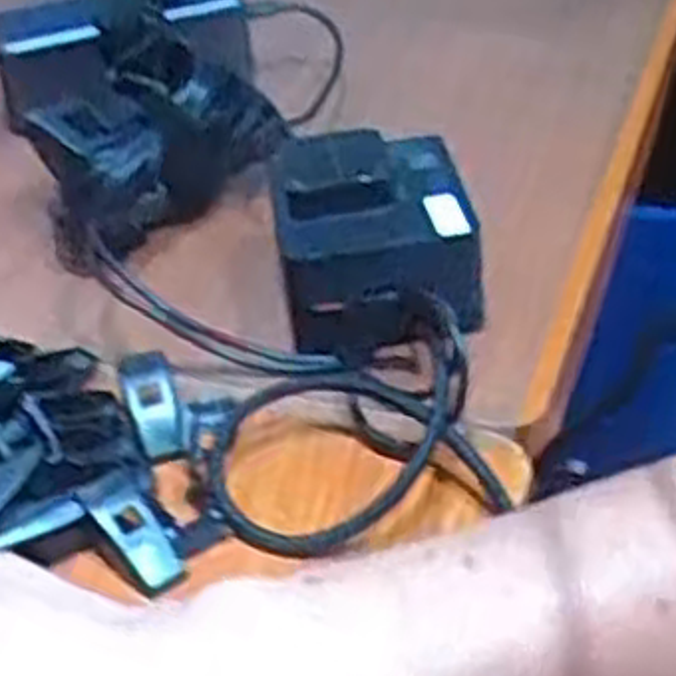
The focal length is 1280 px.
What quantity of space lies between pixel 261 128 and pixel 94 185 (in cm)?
8.1

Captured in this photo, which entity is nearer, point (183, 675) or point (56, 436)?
point (183, 675)

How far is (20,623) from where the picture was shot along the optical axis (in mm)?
293

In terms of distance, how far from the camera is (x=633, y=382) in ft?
3.74

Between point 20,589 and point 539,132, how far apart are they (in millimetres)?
446

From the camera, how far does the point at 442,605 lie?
0.30 m

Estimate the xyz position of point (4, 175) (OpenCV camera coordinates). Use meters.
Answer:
(-0.167, -0.081, 0.626)

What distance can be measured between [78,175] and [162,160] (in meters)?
0.04

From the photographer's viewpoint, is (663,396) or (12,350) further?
(663,396)

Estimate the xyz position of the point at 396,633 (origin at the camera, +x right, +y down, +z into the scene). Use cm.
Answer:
(1.3, 6.7, 29.7)

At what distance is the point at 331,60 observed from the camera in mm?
662

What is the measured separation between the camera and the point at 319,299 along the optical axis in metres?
0.46

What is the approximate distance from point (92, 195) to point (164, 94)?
0.05 metres

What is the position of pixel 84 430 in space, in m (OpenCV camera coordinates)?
(-0.087, 0.032, 0.439)

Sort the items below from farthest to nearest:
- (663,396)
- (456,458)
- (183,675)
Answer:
1. (663,396)
2. (456,458)
3. (183,675)

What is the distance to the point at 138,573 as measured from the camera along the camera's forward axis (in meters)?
0.39

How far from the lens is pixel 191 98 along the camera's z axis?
1.790 ft

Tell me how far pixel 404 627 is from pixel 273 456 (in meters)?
0.14

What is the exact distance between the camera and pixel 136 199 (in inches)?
20.74

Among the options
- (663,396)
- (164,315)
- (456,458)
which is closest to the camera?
(456,458)

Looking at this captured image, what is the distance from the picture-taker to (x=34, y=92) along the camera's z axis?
24.97 inches

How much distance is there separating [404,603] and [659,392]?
0.89m

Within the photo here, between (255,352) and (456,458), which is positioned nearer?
(456,458)
